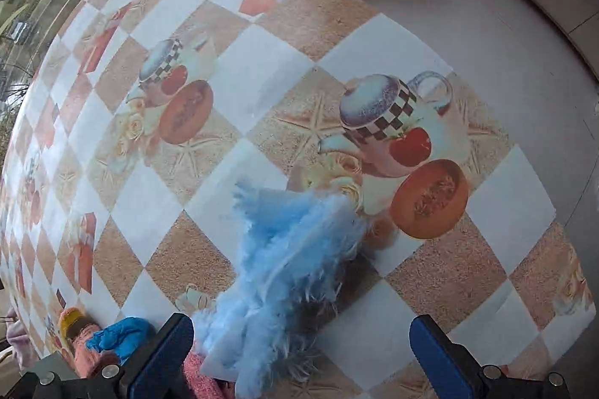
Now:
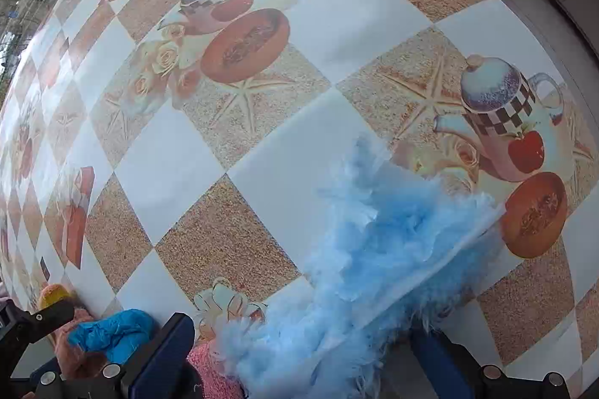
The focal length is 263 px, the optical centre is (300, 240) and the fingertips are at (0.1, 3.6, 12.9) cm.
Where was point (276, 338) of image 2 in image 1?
[222, 319]
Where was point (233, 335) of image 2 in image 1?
[197, 321]
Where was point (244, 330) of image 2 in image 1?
[204, 317]
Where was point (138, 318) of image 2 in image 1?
[137, 321]
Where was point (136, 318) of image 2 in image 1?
[135, 321]
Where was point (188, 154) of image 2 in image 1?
[159, 198]
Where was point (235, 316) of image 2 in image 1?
[201, 309]
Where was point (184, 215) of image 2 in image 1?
[161, 242]
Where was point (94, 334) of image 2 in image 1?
[104, 336]
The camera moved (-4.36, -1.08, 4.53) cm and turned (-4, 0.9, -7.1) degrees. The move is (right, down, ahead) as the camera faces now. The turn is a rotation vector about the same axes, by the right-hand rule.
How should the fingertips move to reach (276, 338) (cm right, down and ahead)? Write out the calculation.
In image 1: (222, 319)
Lens distortion: too large to triangulate
Estimated depth ≈ 10.1 cm
Right of the camera ≈ -1.0 cm
Down from the camera ≈ 4.0 cm
From the fingertips = (right, down, depth) − fingertips = (-1.0, 4.0, 10.1) − (0.1, 3.6, 12.9) = (-1.1, 0.4, -2.8) cm
Would the fingertips close on that exact spot? maybe
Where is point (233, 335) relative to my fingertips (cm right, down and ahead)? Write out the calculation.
In image 1: (197, 321)
Lens distortion: too large to triangulate
Estimated depth ≈ 11.4 cm
Right of the camera ≈ -3.1 cm
Down from the camera ≈ 4.4 cm
From the fingertips = (right, down, depth) − fingertips = (-3.1, 4.4, 11.4) − (0.1, 3.6, 12.9) = (-3.2, 0.8, -1.5) cm
Would the fingertips close on that exact spot? maybe
